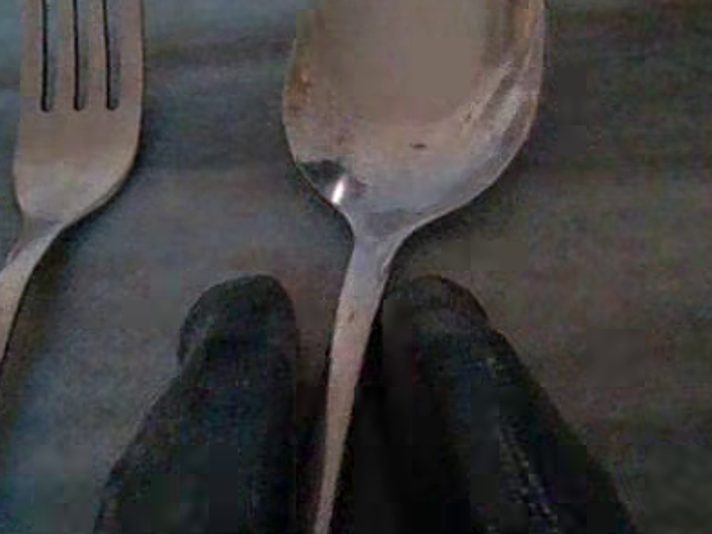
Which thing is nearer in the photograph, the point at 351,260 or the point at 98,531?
the point at 98,531

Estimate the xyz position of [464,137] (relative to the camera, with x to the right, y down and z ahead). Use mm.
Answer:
(17, -21, 119)

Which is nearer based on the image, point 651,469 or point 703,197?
point 651,469

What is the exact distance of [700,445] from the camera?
0.094 metres

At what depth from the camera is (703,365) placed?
100 millimetres

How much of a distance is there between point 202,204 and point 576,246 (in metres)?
0.057

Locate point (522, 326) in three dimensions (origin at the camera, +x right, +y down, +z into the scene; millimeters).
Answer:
(23, 8, 102)

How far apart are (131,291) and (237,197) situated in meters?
0.024

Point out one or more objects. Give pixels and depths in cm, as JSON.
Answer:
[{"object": "slim steel fork", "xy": [73, 66], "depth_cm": 12.4}, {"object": "long steel spoon", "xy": [409, 82], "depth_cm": 12.2}]

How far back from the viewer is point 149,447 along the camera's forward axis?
0.068m

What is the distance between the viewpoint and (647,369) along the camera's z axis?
100 mm

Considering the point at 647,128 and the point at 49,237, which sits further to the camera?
the point at 647,128

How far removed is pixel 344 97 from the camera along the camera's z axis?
0.400ft

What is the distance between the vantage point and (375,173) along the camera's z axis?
118 millimetres

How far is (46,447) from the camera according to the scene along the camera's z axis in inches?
3.61

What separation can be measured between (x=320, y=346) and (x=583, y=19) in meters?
0.073

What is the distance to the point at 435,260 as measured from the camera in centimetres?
11.3

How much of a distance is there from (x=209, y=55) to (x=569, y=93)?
0.061 meters
